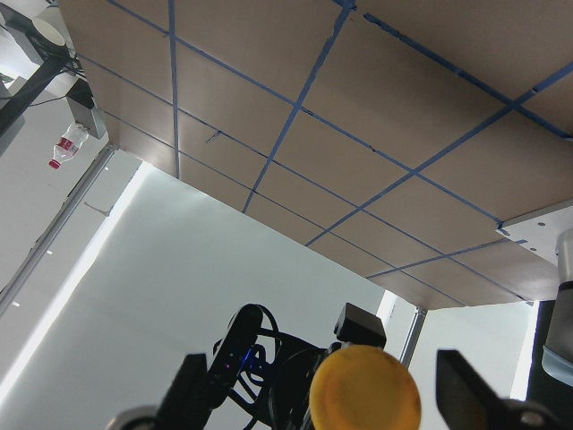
When pixel (119, 210) and pixel (394, 244) are compared by distance to the camera, the closer is pixel (394, 244).
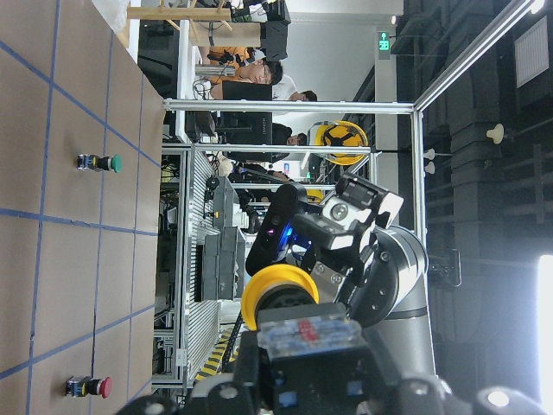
When pixel (308, 208) and pixel (146, 268) are compared by distance to the camera, the closer is pixel (308, 208).
